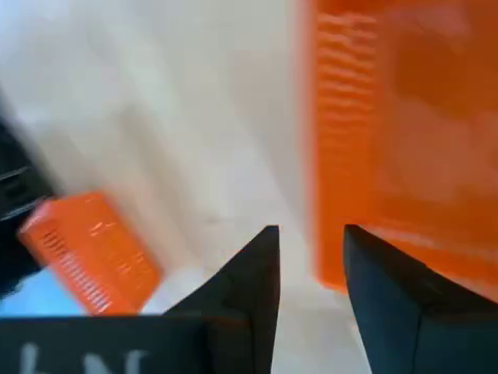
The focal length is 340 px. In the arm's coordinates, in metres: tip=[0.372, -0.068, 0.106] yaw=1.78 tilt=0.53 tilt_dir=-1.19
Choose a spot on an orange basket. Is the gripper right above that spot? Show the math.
Orange basket: pixel (75, 235)
Going straight down, the gripper lands at: (392, 149)
Gap right in the picture ≈ -0.285 m
Gap up in the picture ≈ -0.125 m
Picture right, in the arm's axes = (cos(yaw), sin(yaw)) = (cos(1.78), sin(1.78)) = (-0.208, 0.978)
Picture up, in the arm's axes = (-sin(yaw), cos(yaw)) = (-0.978, -0.208)
Move = gap right × picture right + gap up × picture up = -0.285 × (-0.208, 0.978) + (-0.125) × (-0.978, -0.208) = (0.182, -0.253) m
Target = tip + move = (0.372, -0.068) + (0.182, -0.253) = (0.554, -0.321) m
Length of the move = √(0.182² + (-0.253)²) = 0.312 m
Lined up (within 0.02 m)? 0.312 ≥ 0.02, so no
